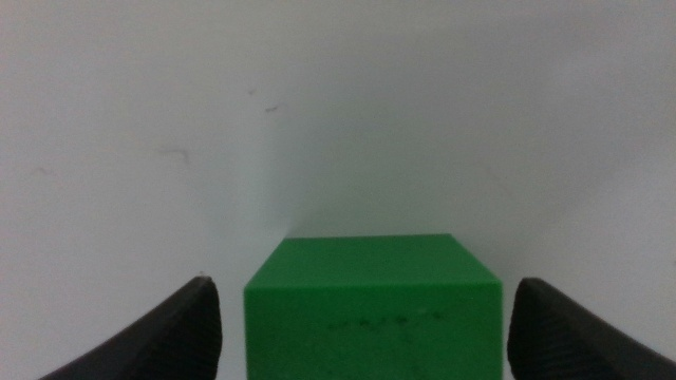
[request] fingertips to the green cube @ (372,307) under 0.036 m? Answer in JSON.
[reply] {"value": true}
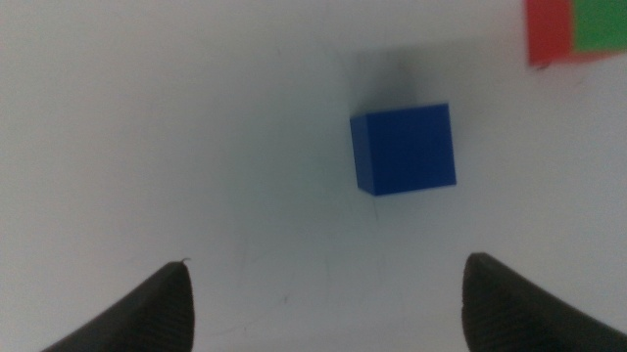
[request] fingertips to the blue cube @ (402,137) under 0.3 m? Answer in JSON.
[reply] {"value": true}
